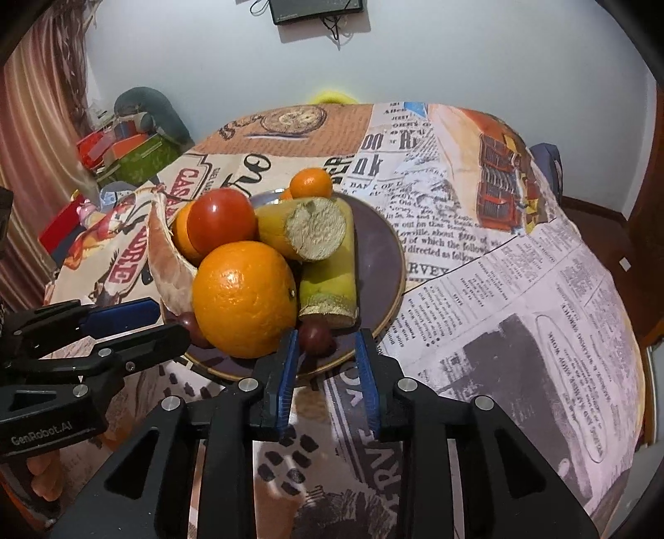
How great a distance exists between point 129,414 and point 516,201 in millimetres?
418

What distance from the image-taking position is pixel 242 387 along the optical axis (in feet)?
0.243

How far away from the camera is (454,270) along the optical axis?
177 mm

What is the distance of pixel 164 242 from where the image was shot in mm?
159

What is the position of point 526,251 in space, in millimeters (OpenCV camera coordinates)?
(177, -20, 175)

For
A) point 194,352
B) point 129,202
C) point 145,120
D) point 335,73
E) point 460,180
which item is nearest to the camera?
point 194,352

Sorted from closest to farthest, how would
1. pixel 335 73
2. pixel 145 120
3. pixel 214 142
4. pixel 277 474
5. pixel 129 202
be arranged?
pixel 277 474
pixel 129 202
pixel 214 142
pixel 335 73
pixel 145 120

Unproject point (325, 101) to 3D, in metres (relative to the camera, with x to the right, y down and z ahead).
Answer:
(0.002, -0.818, 1.014)

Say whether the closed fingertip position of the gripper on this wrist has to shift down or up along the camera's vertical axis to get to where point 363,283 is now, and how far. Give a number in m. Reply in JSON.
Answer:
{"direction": "up", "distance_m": 0.030}

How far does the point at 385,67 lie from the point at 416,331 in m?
1.202

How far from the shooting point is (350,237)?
18.3 cm

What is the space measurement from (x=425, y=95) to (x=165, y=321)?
127.2cm

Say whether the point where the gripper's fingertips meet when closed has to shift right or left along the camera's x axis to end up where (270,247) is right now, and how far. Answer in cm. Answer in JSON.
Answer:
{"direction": "left", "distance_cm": 3.1}

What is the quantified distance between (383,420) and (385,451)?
74 millimetres

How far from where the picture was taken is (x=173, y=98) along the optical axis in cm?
105.4

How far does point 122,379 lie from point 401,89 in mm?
1296

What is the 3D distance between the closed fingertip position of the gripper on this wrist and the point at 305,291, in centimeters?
3.6

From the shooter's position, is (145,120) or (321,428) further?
(145,120)

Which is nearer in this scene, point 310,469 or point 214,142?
point 310,469

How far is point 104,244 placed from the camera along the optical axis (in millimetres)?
267

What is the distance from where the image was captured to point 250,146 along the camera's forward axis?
400 millimetres

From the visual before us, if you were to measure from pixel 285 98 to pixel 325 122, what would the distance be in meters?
0.878

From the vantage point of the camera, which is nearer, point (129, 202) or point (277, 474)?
point (277, 474)

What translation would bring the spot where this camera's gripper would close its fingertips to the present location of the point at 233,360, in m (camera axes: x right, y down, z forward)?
(-0.057, 0.016, 0.016)

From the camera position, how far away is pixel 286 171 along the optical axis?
0.350 metres

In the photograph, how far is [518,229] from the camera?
192mm

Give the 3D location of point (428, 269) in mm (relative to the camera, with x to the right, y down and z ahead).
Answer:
(77, -4, 181)
